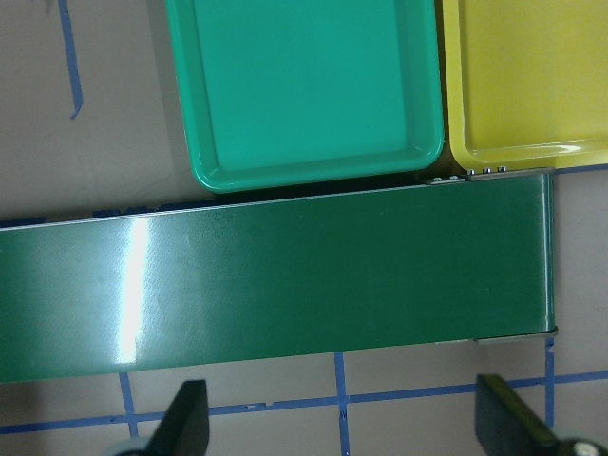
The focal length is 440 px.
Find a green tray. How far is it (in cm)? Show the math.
Position in the image: (313, 90)
Edges: (181, 97), (439, 78)
Apparent size = √((439 − 181)² + (97 − 78)²) = 259 px
Actual size ≈ 25.1 cm
Depth = focal length × actual size / apparent size = 440 × 25.1 / 259 = 42.6 cm
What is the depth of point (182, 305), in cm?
42.0
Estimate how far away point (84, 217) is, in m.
0.476
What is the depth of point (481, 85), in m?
0.450
